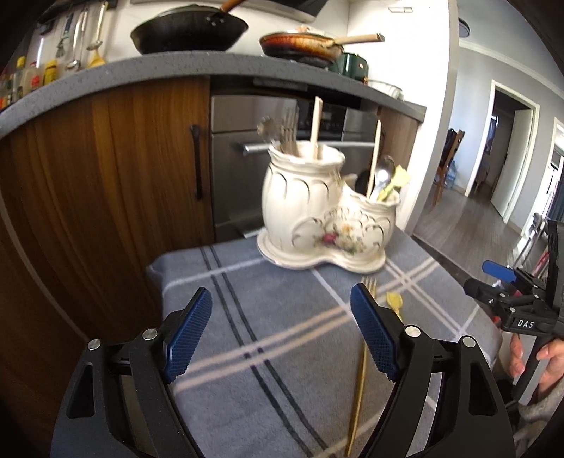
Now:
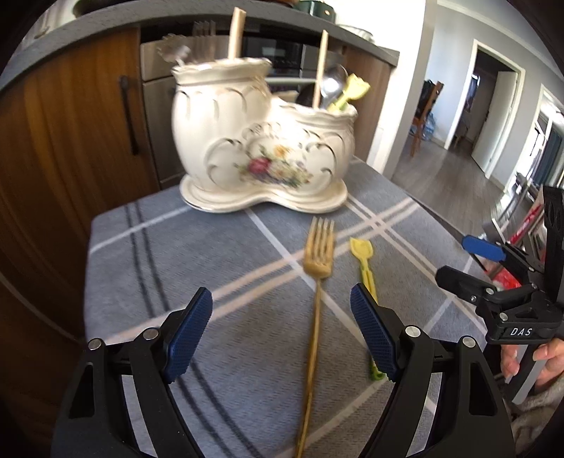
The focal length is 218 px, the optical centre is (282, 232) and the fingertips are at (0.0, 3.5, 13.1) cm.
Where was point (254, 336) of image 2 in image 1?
[322, 360]
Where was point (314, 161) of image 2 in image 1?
[369, 238]
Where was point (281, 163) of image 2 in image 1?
[345, 237]
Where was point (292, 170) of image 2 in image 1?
[353, 243]
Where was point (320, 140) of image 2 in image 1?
[375, 223]
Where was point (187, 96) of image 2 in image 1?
[285, 179]
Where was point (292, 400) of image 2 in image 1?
[348, 403]
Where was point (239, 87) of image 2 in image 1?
[325, 180]
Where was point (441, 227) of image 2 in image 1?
[455, 281]
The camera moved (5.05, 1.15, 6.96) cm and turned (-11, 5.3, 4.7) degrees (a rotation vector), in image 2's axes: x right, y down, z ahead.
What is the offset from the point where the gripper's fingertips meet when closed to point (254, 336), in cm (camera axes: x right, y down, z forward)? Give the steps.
In image 1: (322, 360)
Lens distortion: too large to triangulate
Depth by eye ≈ 14.2 cm
Right of the camera ≈ -2.0 cm
Down from the camera ≈ 7.4 cm
Offset = (right, down, depth) − fingertips = (-2.0, 7.4, 14.2) − (0.0, 3.5, 13.1) = (-2.0, 3.9, 1.1) cm
Between the fingers? no
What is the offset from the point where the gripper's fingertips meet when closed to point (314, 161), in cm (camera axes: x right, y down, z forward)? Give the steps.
In image 1: (369, 238)
Lens distortion: too large to triangulate
Depth by eye ≈ 17.4 cm
Right of the camera ≈ 2.7 cm
Down from the camera ≈ -6.0 cm
Offset = (right, down, depth) − fingertips = (2.7, -6.0, 17.4) − (0.0, 3.5, 13.1) = (2.7, -9.5, 4.3) cm
Between the fingers? no
